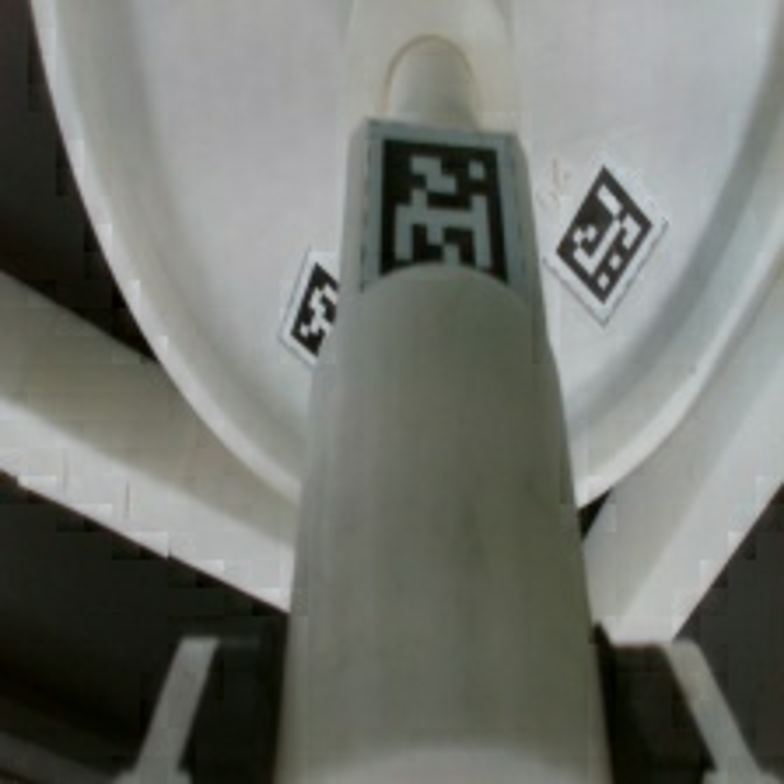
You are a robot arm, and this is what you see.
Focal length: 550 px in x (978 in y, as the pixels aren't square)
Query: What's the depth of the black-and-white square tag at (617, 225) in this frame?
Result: 16.9 cm.
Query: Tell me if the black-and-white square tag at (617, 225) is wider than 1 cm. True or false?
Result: True.
